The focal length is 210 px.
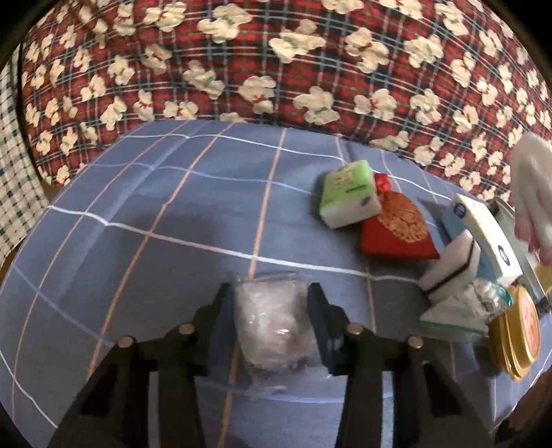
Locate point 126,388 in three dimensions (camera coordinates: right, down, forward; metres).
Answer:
(-0.045, 0.048, 0.042)

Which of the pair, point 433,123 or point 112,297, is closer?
point 112,297

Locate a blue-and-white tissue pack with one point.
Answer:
(483,234)

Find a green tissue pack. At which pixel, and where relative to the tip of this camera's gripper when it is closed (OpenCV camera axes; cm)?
(350, 195), offset (6.5, -6.8, 2.9)

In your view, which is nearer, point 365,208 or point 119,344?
point 119,344

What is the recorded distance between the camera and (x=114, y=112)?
12.31 inches

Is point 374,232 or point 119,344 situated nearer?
point 119,344

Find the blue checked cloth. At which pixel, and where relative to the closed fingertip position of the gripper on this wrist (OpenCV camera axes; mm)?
(155, 214), offset (-102, -54, 38)

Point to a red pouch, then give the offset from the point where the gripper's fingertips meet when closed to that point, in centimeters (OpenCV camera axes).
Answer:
(397, 227), offset (10.3, -4.1, 1.8)

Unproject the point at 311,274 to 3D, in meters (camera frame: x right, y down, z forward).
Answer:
(0.030, 0.028, 0.150)

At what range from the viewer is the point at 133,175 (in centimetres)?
20.2

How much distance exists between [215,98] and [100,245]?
0.298m

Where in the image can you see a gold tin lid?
(518, 334)

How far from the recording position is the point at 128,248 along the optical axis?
0.463ft

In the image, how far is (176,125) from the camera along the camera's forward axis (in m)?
0.306

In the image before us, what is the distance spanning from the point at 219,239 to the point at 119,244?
87 millimetres

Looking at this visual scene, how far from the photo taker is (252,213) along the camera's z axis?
0.183 meters

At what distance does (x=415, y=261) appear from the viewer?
0.554 ft

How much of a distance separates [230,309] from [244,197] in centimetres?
11.8

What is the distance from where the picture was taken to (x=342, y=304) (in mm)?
136

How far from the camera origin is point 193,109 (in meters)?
0.323

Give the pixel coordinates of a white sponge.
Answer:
(452, 272)

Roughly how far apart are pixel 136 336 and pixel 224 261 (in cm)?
8.2
